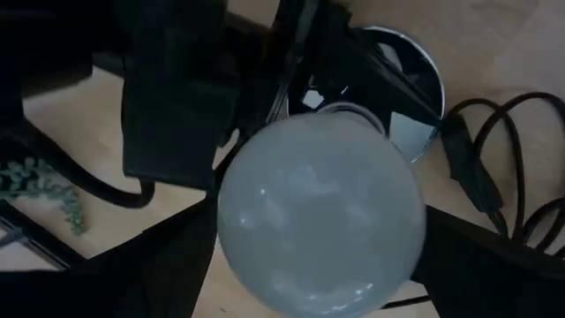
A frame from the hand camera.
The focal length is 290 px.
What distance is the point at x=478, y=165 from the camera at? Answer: 16.7 cm
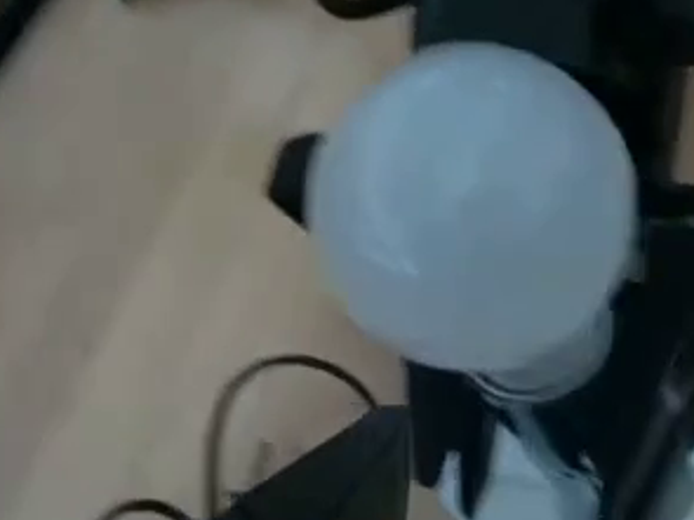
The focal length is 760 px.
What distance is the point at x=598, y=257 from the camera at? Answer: 11.2 cm
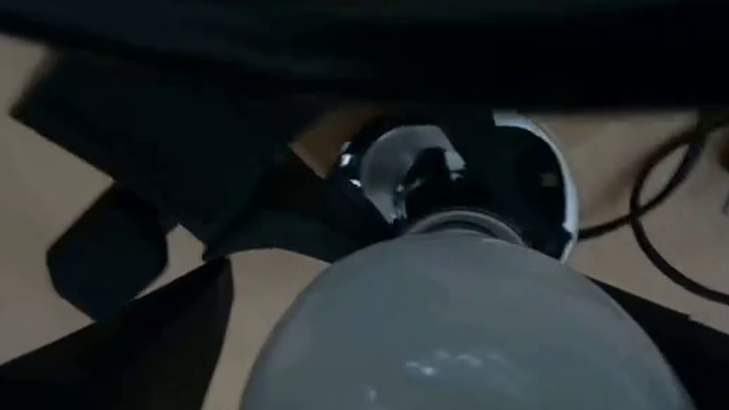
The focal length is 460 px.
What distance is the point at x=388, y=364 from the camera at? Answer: 5.8 cm
